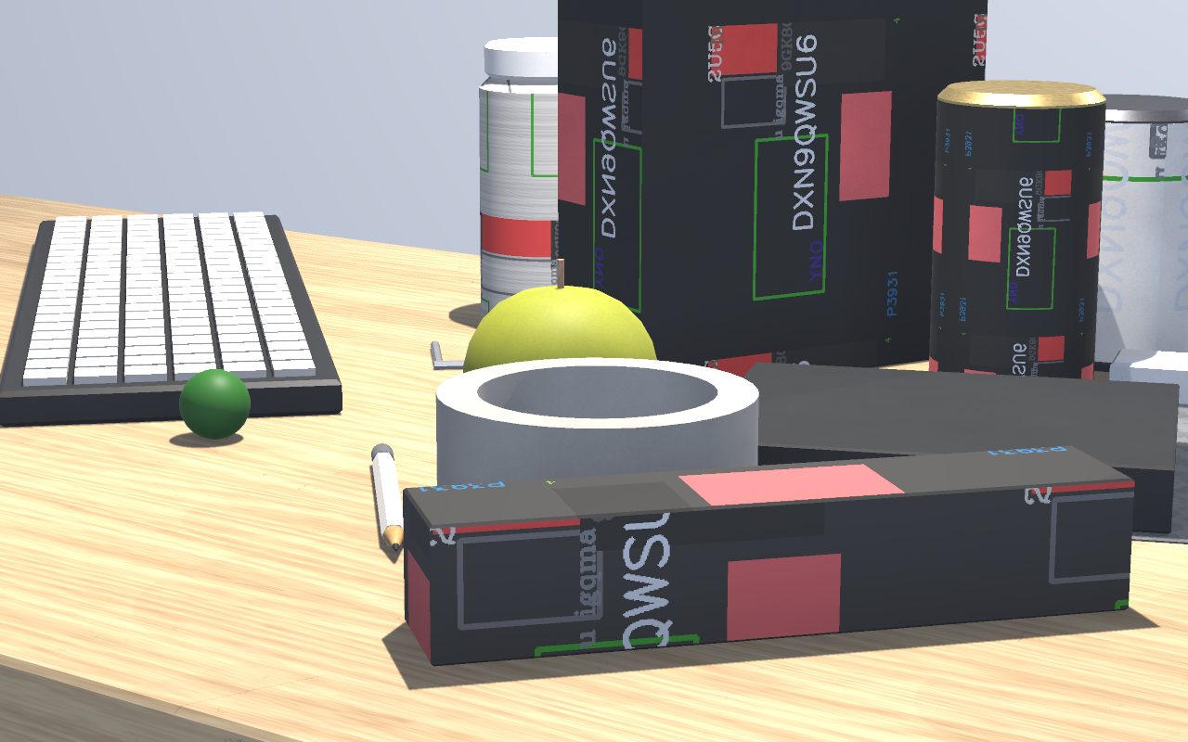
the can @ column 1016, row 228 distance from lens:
96 cm.
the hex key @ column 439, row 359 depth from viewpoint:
104 cm.
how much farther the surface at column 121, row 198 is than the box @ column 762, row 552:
341 cm.
